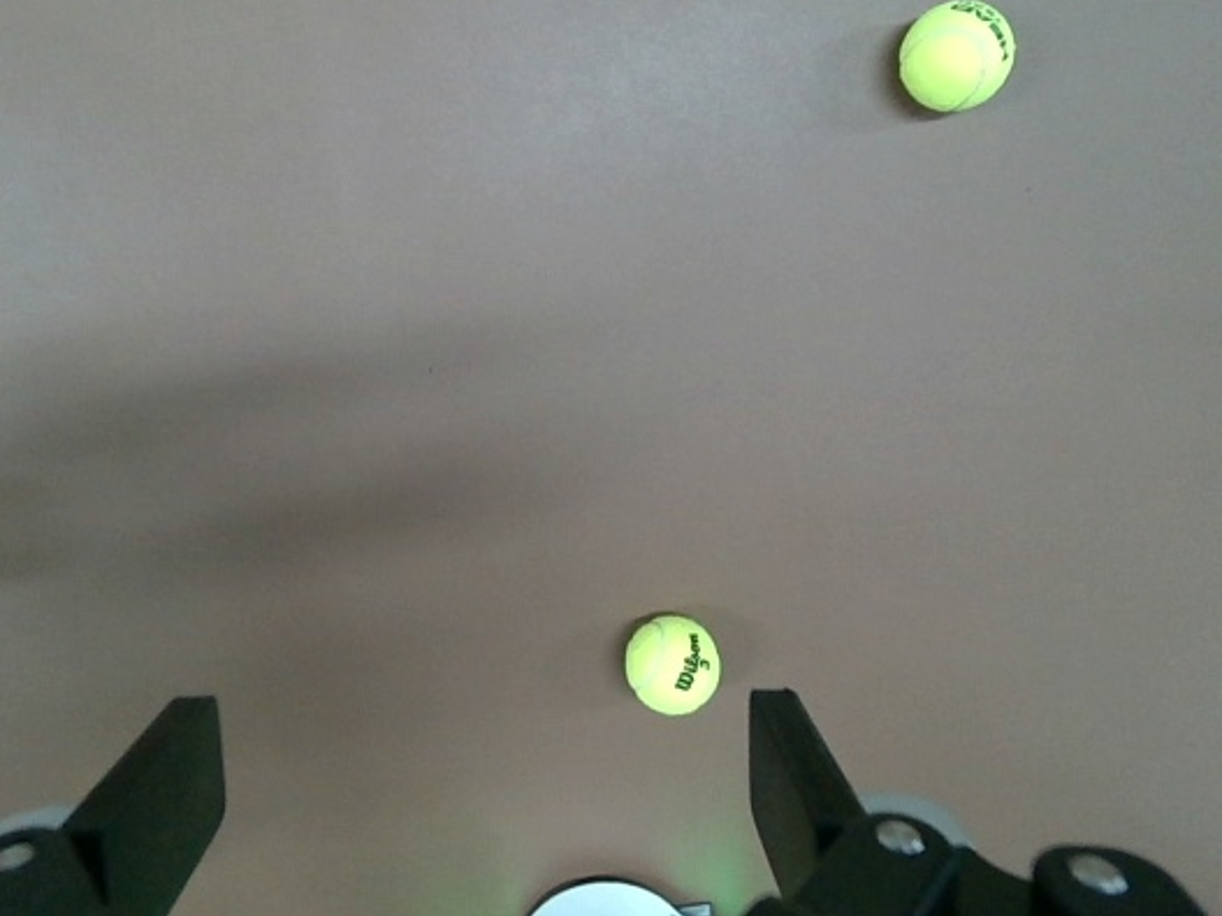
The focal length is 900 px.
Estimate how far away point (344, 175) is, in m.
0.613
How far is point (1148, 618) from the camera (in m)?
0.684
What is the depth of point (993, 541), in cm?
67.1
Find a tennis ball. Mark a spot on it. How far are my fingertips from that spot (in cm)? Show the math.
Where the fingertips would meet: pixel (487, 706), depth ≈ 16.4 cm
Tennis ball: pixel (961, 40), depth ≈ 54.3 cm
Ahead = object depth - fingertip depth = 54.3 - 16.4 = 37.9 cm
Right of the fingertips ≈ 26.4 cm
Down from the fingertips ≈ -26.6 cm
Total distance = √(ahead² + right² + down²) = √(37.9² + 26.4² + (-26.6)²) = 53.3 cm
